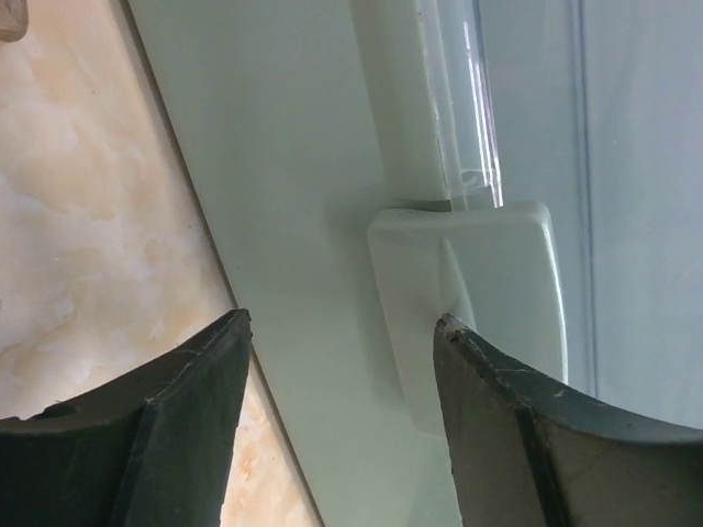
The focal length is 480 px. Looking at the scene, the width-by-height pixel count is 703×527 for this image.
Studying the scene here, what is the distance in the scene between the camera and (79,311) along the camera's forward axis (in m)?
0.146

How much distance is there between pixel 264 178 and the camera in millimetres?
174

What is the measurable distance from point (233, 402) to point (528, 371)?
7.6 cm

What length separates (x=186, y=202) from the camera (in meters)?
0.195

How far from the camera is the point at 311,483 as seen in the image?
25.9cm

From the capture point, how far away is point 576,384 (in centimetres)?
19.2

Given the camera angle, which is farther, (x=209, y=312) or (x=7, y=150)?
(x=209, y=312)

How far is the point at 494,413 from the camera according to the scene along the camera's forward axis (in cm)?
9.1

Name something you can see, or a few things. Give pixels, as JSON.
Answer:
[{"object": "pale side latch", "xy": [468, 320]}]

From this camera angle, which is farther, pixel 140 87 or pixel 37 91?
pixel 140 87

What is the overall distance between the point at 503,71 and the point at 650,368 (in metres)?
0.123

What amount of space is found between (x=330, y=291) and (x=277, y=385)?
0.225ft

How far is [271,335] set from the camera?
212 mm

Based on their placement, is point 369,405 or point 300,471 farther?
point 300,471

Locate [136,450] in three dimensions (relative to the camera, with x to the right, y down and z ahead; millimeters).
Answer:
(-31, 27, 67)

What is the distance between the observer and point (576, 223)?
16.5cm

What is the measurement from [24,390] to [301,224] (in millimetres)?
101

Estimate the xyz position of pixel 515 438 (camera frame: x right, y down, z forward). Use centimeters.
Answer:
(2.8, 3.0, 8.0)
